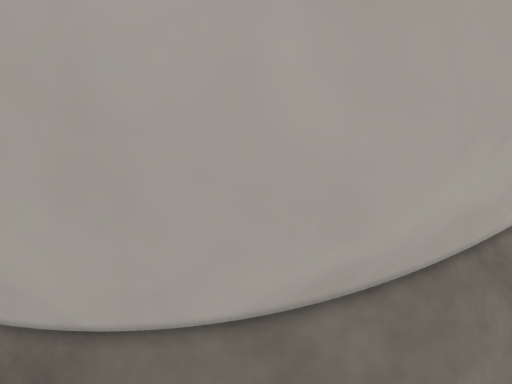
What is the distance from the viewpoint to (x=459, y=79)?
8.01 inches

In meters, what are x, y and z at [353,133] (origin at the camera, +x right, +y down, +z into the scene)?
(0.088, -0.053, 0.225)

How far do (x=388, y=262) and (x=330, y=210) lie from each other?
0.255 metres

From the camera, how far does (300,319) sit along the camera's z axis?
1.511 feet

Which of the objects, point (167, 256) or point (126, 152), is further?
point (167, 256)

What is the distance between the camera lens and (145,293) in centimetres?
32.7

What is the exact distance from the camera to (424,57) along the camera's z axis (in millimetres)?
182

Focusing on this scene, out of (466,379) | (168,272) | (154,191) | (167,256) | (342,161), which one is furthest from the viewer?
(466,379)

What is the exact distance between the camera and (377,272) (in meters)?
0.465

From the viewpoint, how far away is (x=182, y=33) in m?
0.140

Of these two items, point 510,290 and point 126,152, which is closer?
point 126,152

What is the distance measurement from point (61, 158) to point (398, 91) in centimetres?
29.4

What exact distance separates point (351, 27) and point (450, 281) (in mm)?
653

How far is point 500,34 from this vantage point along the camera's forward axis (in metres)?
0.168

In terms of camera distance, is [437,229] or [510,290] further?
[510,290]

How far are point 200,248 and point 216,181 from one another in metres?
0.096

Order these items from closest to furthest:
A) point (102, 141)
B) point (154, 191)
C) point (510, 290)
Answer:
point (102, 141)
point (154, 191)
point (510, 290)

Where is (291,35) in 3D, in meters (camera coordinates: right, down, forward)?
(0.024, -0.106, 0.156)

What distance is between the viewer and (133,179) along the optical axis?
20.4 cm

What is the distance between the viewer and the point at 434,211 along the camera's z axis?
367mm

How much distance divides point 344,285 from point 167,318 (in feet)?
1.069

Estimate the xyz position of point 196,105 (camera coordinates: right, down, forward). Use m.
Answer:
(-0.042, -0.061, 0.177)

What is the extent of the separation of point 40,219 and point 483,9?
0.497 m
